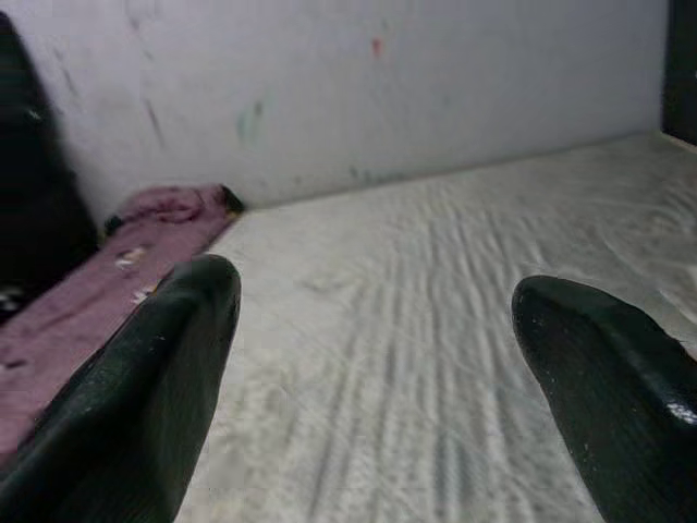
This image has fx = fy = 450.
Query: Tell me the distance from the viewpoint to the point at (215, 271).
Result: Estimated at 93mm.
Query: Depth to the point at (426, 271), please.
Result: The depth is 864mm.
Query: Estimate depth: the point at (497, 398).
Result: It's 557mm away.
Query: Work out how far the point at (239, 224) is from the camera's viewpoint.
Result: Maybe 1391mm.
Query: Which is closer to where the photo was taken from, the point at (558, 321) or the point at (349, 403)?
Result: The closer one is the point at (558, 321).
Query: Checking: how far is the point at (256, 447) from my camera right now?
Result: It's 585mm away.
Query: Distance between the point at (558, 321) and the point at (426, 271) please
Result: 786mm
